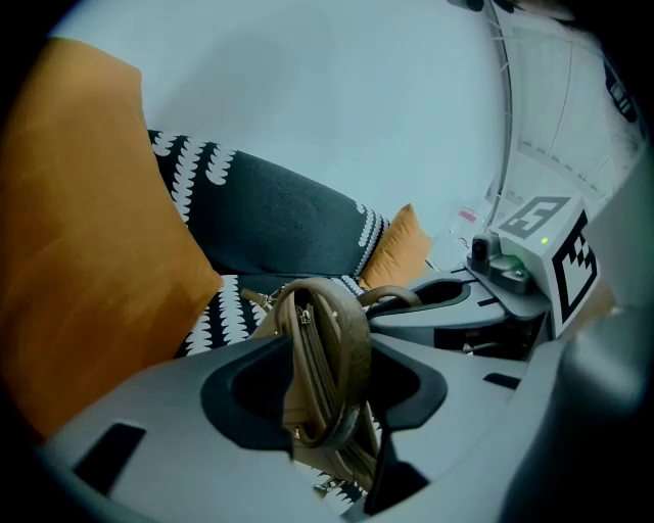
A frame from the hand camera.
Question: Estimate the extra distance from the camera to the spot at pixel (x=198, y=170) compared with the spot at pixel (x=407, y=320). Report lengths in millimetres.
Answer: about 160mm

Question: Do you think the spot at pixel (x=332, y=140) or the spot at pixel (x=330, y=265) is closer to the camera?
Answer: the spot at pixel (x=332, y=140)

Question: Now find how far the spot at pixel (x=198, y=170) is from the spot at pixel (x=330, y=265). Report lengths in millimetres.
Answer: about 534mm

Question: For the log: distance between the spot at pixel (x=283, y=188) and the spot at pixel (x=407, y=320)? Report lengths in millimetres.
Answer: about 428mm

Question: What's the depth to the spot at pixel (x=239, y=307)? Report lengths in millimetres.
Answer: about 335mm

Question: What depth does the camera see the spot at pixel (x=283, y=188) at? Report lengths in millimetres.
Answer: about 402mm

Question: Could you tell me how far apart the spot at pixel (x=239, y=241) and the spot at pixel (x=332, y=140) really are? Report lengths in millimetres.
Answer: about 447mm

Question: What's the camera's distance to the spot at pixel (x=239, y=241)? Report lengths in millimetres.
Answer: about 387mm

